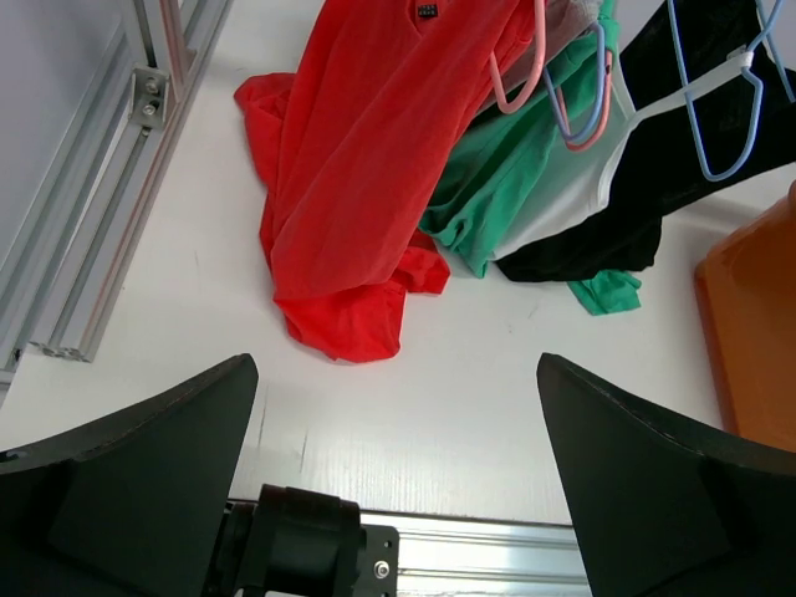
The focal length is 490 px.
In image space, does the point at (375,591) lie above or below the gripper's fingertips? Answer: In the picture, the point at (375,591) is below the gripper's fingertips.
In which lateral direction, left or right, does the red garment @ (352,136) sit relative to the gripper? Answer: For the red garment @ (352,136), it's left.
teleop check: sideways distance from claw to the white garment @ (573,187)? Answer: 0.155 metres right, roughly.
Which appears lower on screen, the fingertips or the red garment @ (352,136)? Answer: The fingertips are lower in the picture.
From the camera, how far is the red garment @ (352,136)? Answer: 0.351 metres or so.
